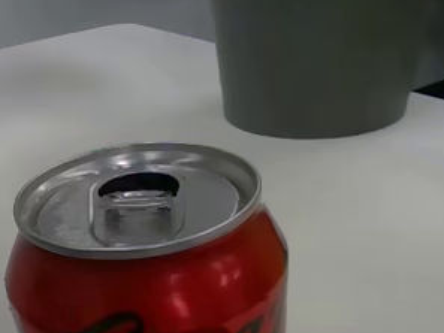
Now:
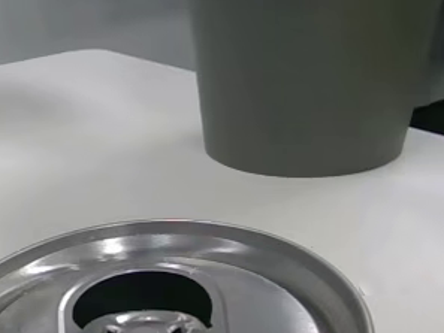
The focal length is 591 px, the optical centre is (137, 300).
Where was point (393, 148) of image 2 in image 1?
[393, 113]
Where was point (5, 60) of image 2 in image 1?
[39, 34]
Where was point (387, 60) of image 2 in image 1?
[385, 32]
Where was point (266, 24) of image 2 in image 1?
[275, 1]
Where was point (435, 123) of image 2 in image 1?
out of view
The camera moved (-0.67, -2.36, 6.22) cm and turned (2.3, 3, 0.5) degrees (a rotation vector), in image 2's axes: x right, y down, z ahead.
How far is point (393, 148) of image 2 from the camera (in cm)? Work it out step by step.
In image 1: (393, 113)
Lens distortion: small
Without the rotation = (393, 113) rotated by (-2.3, -3, -0.5) degrees = (353, 140)
Disparity in x = 353 - 393 = -40 px
Pixels from centre = 353 - 137 = 216 px
Depth = (focal length * move right - pixels from centre * move ahead) / disparity = (591 * (-0.67) - 216 * 6.22) / (-40) = (-395.97 - 1343.52) / (-40) = -1739.49 / (-40) = 43.5 cm
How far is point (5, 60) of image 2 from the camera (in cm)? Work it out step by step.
In image 1: (39, 34)
Lens distortion: small
Without the rotation = (39, 34) rotated by (-2.3, -3, -0.5) degrees = (7, 61)
Disparity in x = 7 - 5 = 2 px, too small to triangulate
Depth ≈ 164.6 cm
